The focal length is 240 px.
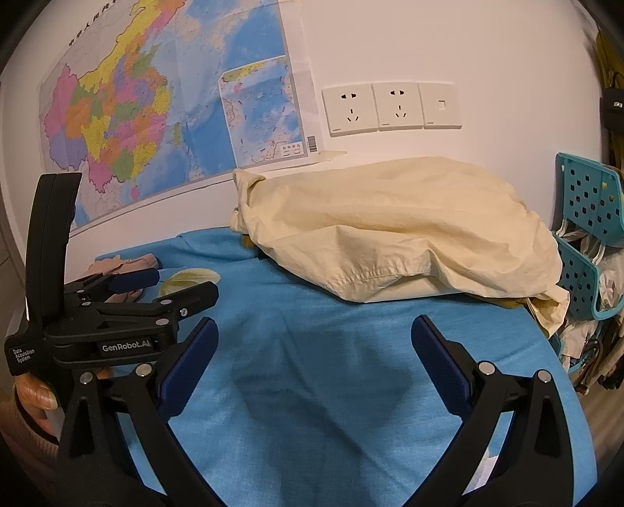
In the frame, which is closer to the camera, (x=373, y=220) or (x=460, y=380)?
(x=460, y=380)

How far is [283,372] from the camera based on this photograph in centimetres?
20.0

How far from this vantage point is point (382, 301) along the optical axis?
0.843 ft

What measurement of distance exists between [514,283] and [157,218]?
0.613 meters

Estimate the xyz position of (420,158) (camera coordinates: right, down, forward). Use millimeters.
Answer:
(180, -158, 353)

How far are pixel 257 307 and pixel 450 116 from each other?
0.440 m

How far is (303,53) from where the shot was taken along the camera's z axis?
295 mm

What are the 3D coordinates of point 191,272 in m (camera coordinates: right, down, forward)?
(-0.219, 0.036, 0.391)

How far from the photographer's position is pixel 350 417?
0.493 ft

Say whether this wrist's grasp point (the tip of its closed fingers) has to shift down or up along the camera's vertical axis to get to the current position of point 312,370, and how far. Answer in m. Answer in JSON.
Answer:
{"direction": "down", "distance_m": 0.070}

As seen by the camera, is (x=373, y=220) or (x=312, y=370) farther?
(x=373, y=220)

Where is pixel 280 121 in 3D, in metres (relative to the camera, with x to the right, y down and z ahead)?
(-0.055, -0.217, 0.354)

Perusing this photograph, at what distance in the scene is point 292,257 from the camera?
0.813 feet

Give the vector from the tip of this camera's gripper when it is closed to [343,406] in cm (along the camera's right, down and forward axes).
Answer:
(2.2, 8.5, 3.1)

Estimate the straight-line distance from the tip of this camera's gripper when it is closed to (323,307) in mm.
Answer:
145

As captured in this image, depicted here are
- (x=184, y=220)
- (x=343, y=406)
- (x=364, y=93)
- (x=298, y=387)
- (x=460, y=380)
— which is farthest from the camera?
(x=184, y=220)

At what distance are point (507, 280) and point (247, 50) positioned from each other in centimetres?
48.7

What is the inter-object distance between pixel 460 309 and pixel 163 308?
0.863 feet

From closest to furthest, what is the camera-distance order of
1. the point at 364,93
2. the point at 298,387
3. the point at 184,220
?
1. the point at 298,387
2. the point at 364,93
3. the point at 184,220

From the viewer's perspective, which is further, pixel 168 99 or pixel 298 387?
pixel 168 99

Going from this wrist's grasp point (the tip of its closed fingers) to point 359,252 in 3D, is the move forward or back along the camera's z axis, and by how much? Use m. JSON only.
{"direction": "forward", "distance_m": 0.088}

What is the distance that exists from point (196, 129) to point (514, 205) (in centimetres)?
50.5

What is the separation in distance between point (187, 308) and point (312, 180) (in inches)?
8.96

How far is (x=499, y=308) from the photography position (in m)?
0.200

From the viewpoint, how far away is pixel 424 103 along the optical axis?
1.041ft

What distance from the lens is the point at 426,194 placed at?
0.240 meters

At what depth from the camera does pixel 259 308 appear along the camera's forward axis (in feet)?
0.953
